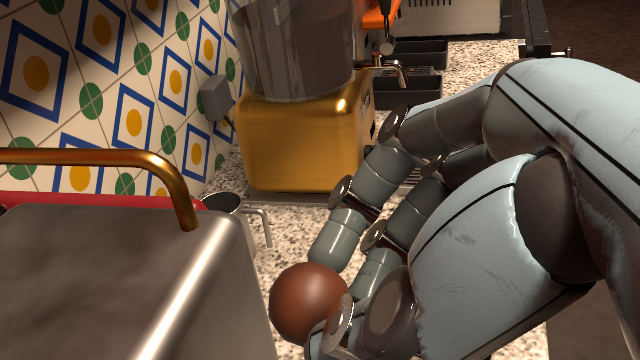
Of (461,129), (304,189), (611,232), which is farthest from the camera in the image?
(304,189)

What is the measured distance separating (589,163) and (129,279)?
0.604 feet

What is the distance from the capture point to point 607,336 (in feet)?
5.92

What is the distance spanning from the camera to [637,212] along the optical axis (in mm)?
77

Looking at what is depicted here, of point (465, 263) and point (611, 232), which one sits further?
point (465, 263)

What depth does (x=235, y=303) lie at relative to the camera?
252 millimetres

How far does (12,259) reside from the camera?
0.25 meters

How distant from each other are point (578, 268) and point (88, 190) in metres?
0.79

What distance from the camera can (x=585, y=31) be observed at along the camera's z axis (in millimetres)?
3840

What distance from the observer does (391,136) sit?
198 mm

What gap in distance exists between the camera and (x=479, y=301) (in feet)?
0.36

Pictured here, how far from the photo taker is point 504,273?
10.5 centimetres

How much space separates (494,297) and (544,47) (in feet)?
5.32

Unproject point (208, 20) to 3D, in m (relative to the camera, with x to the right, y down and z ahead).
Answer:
(-0.220, -0.315, 1.139)

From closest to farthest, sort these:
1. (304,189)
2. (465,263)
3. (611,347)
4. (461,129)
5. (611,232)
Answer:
(611,232), (465,263), (461,129), (304,189), (611,347)

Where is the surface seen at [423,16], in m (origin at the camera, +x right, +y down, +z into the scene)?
(0.298, -0.470, 1.658)

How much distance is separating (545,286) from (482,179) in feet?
0.07

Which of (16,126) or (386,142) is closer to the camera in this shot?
(386,142)

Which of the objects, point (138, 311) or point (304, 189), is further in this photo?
point (304, 189)

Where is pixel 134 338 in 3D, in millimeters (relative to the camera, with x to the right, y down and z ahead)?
(-65, 55, 201)

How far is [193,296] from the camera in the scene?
0.725ft

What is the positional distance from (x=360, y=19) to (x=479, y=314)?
1.17 m
